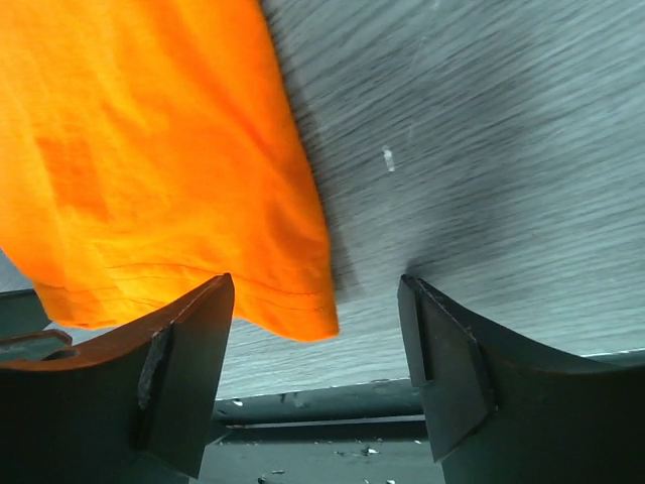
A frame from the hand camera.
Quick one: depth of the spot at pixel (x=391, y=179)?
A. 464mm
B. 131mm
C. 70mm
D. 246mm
B
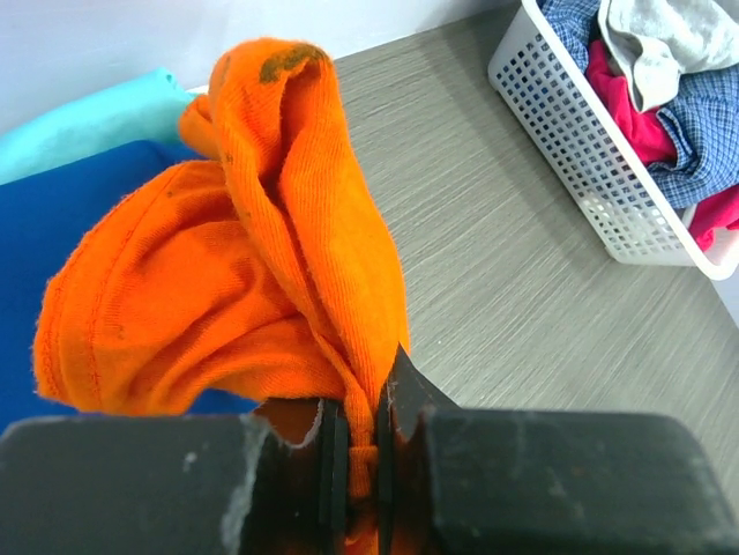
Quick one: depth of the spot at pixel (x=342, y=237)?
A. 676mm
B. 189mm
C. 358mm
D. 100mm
D
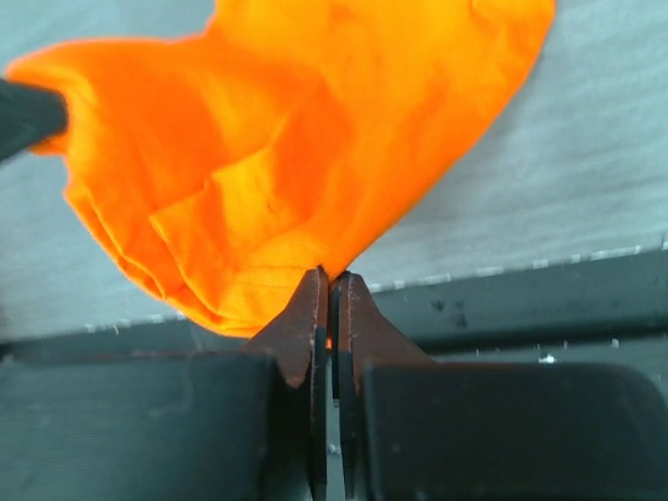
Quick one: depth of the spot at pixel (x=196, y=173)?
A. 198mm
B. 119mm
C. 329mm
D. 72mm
A
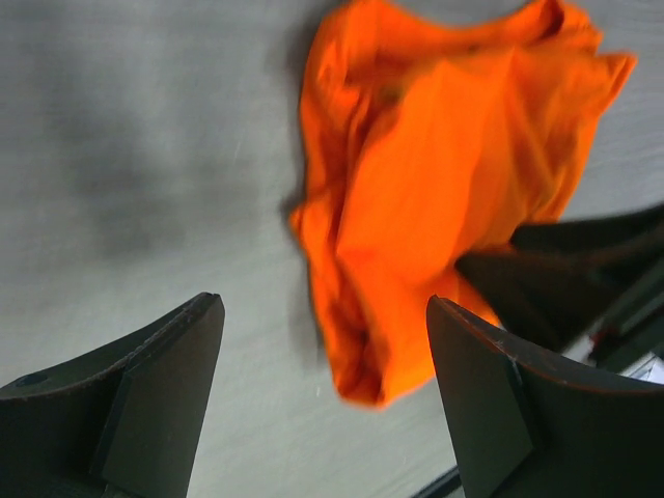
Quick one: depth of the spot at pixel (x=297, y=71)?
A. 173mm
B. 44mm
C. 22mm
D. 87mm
A
